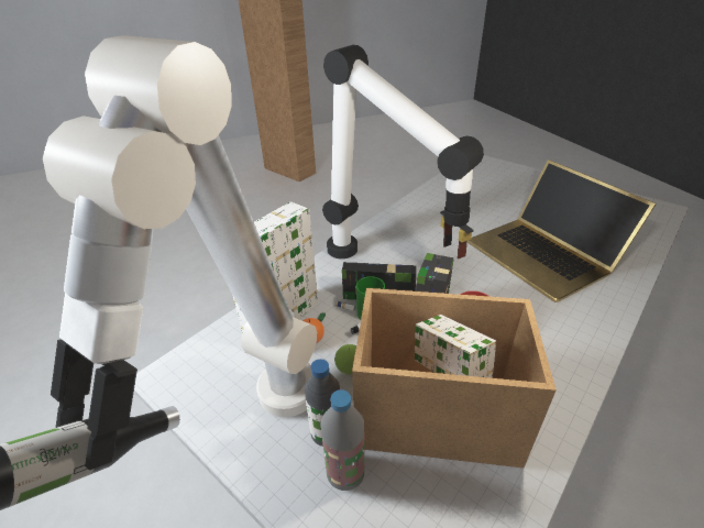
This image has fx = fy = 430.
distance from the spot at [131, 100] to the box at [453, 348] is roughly 568 millimetres
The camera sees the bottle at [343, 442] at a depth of 647 millimetres.
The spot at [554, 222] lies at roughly 1303 millimetres from the camera.
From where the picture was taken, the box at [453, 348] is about 713 millimetres away.
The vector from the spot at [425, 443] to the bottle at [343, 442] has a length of 184 millimetres.
